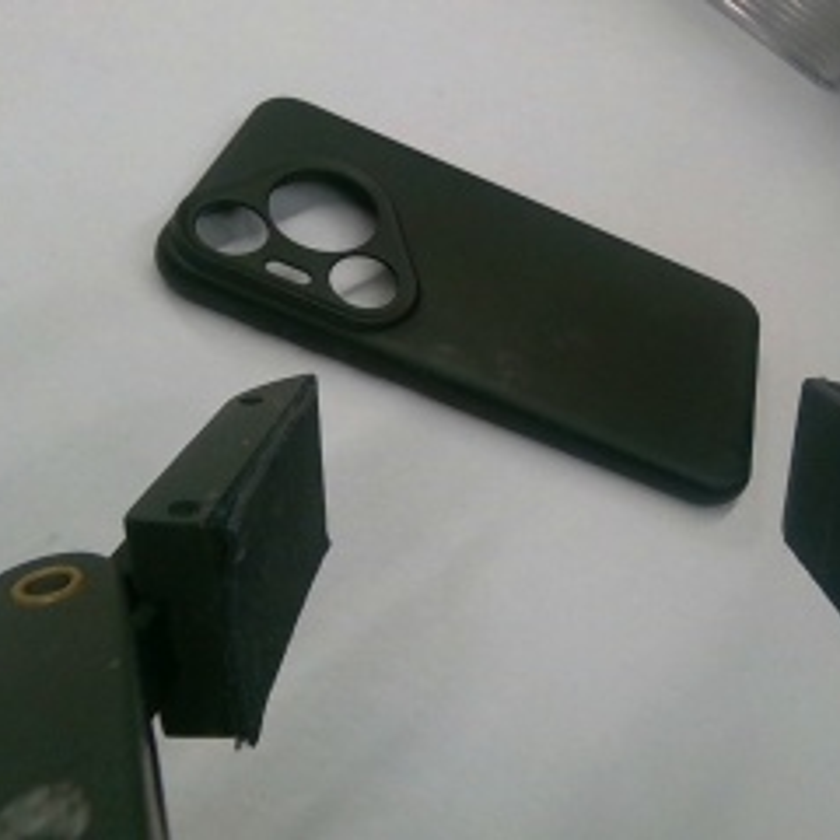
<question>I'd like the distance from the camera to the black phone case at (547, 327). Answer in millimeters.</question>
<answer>208 mm</answer>
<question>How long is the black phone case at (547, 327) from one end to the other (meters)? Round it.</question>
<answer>0.16 m</answer>
